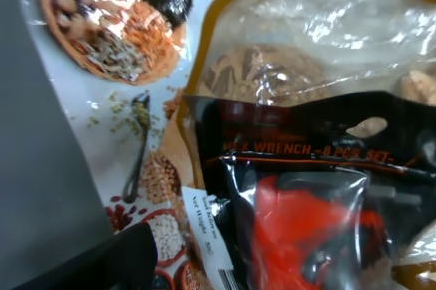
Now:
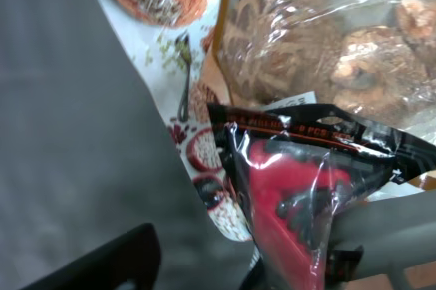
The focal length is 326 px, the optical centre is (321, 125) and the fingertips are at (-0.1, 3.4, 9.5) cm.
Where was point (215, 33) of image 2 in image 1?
[184, 97]
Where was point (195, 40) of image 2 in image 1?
[157, 103]
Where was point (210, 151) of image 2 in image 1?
[161, 238]
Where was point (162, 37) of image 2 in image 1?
[116, 94]
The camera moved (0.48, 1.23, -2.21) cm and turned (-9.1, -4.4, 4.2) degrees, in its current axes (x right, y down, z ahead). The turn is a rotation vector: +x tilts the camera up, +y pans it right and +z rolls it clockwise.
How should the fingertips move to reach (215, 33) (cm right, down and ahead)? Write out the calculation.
In image 1: (184, 97)
Lens distortion: small
Without the rotation = (184, 97) rotated by (9.1, 4.4, -4.2) degrees = (206, 55)
Parallax in y = 55 - 33 = 22 px
Pixels from centre = 55 - 125 = -70 px
Depth = (focal length · move down - pixels from centre · move ahead) / parallax = (326 · 1.23 - (-70) · (-2.21)) / 22 = (400.98 - 154.7) / 22 = 246.28 / 22 = 11.2 cm
Right of the camera = (x - centre x) · depth / focal length = (215 - 321) · 11.2 / 326 = -3.6 cm
Down from the camera = (y - centre y) · depth / focal length = (33 - 125) · 11.2 / 326 = -3.2 cm
From the fingertips = (right, down, depth) - fingertips = (-3.6, -3.2, 11.2) - (-0.1, 3.4, 9.5) = (-3.5, -6.6, 1.7) cm
Is that point where the fingertips would close? no
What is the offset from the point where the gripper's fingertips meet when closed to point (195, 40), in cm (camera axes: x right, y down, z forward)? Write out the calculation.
In image 1: (157, 103)
Lens distortion: small
Without the rotation = (157, 103) rotated by (9.1, 4.4, -4.2) degrees = (181, 63)
Parallax in y = 63 - 40 = 23 px
Pixels from centre = 63 - 125 = -62 px
Depth = (focal length · move down - pixels from centre · move ahead) / parallax = (326 · 1.23 - (-62) · (-2.21)) / 23 = (400.98 - 137.02) / 23 = 263.96 / 23 = 11.5 cm
Right of the camera = (x - centre x) · depth / focal length = (195 - 321) · 11.5 / 326 = -4.4 cm
Down from the camera = (y - centre y) · depth / focal length = (40 - 125) · 11.5 / 326 = -3.0 cm
From the fingertips = (right, down, depth) - fingertips = (-4.4, -3.0, 11.5) - (-0.1, 3.4, 9.5) = (-4.3, -6.4, 2.0) cm
Is that point where the fingertips would close? no
